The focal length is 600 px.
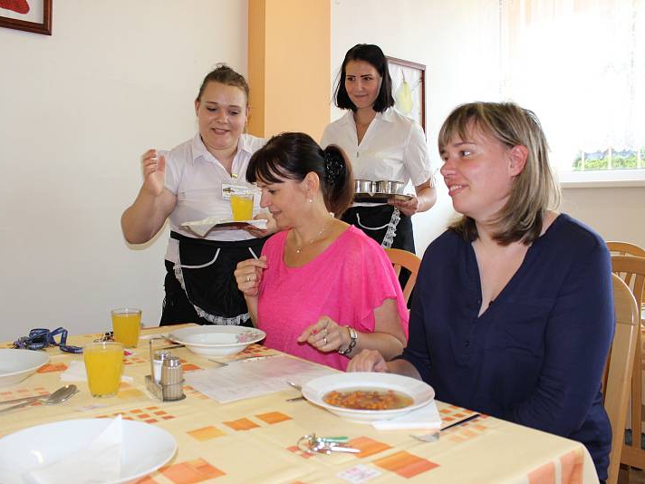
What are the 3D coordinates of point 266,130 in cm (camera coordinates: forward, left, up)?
(330, 31, 61)

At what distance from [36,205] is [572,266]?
232cm

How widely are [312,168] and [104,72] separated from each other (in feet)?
4.97

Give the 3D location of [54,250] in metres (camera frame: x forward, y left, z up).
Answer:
(2.76, 1.25, -0.04)

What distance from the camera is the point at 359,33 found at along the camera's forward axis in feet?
13.2

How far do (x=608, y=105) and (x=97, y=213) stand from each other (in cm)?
356

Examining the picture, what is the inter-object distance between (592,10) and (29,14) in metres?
3.76

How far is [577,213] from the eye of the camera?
174 inches

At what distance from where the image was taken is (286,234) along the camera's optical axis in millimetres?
2053

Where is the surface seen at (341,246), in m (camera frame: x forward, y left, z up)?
(1.80, -0.06, -0.01)

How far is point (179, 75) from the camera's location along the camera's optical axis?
3.13 metres

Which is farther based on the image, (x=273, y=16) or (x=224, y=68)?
(x=273, y=16)

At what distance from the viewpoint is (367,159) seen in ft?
9.35

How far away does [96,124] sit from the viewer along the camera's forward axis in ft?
9.34

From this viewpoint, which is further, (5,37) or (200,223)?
(5,37)

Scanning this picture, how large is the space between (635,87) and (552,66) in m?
0.65

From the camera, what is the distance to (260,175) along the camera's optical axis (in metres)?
1.89

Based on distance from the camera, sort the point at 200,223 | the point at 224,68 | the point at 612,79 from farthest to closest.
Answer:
the point at 612,79 > the point at 224,68 > the point at 200,223

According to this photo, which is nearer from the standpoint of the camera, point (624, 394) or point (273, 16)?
point (624, 394)

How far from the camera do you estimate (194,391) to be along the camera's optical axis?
1.21 meters

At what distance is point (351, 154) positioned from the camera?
290 cm

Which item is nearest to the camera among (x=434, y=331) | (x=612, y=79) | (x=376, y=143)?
(x=434, y=331)

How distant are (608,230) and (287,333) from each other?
3.26 metres
